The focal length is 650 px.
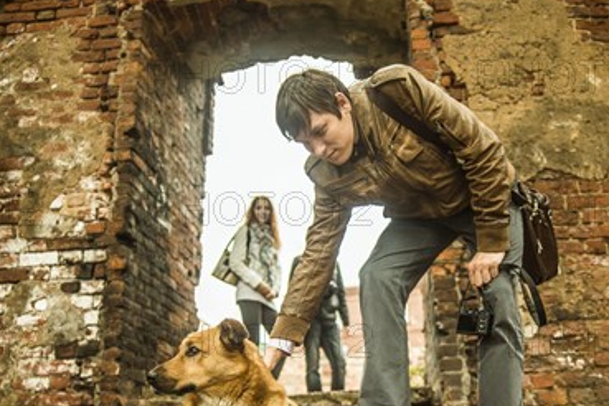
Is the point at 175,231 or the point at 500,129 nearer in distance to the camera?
the point at 500,129

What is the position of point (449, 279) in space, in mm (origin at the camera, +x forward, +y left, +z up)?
(4609, -1044, -553)

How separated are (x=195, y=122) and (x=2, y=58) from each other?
1.89 metres

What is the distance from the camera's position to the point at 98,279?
472 centimetres

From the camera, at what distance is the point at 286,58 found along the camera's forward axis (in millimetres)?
6272

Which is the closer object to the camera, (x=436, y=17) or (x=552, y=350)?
(x=552, y=350)

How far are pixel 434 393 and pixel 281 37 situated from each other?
3453mm

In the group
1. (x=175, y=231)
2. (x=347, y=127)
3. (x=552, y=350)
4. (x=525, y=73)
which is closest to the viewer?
(x=347, y=127)

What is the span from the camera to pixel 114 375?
4474mm

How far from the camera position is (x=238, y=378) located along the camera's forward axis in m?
2.63

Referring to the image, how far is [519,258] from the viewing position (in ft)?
8.29

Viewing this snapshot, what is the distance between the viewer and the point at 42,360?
14.8 ft

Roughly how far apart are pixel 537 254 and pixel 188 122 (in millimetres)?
4476

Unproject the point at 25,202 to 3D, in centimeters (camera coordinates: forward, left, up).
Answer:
(495, 213, 0)

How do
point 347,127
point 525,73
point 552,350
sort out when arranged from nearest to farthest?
1. point 347,127
2. point 552,350
3. point 525,73

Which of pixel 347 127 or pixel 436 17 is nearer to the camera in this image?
pixel 347 127

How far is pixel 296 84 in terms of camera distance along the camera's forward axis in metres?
2.43

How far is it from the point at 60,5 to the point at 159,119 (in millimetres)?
1212

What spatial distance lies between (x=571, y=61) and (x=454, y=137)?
3.08 metres

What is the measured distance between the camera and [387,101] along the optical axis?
2.48m

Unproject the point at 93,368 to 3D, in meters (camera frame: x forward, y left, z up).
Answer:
(4.50, 1.49, -1.17)

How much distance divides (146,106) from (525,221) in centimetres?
364

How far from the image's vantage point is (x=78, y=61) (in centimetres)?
536
